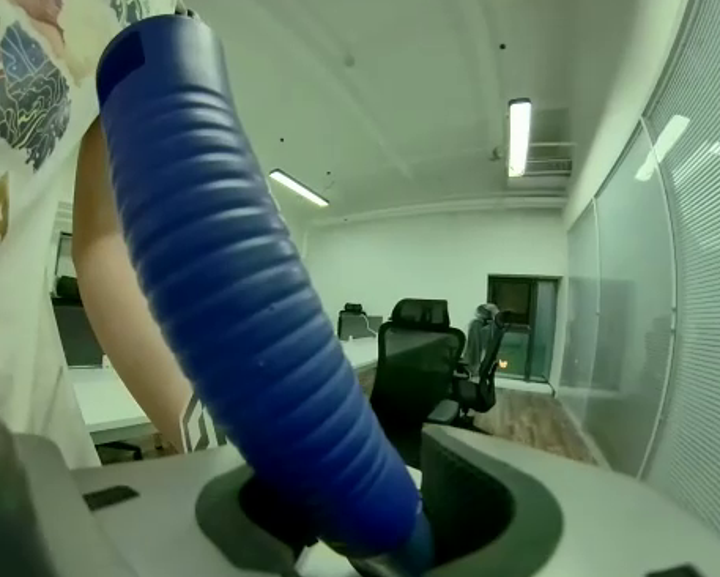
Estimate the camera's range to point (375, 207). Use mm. 4706 mm, roughly.
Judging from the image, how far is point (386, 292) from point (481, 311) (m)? Close to 2.077 m.
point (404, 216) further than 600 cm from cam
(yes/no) No.
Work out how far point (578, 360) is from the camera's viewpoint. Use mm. That's 2072 mm.
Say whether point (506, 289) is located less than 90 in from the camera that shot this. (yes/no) No.
